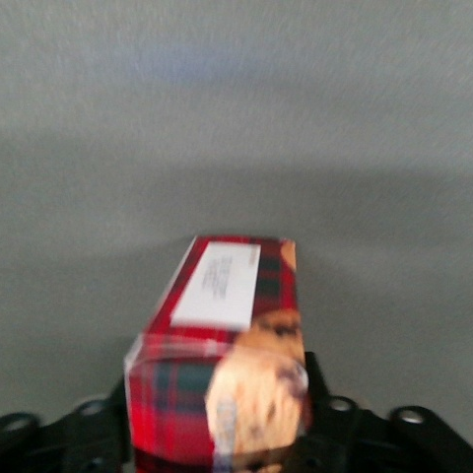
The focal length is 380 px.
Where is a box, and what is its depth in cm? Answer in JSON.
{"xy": [216, 378], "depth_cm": 9.1}
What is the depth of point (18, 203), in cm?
14.8
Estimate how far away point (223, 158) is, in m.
0.144
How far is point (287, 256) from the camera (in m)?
0.146
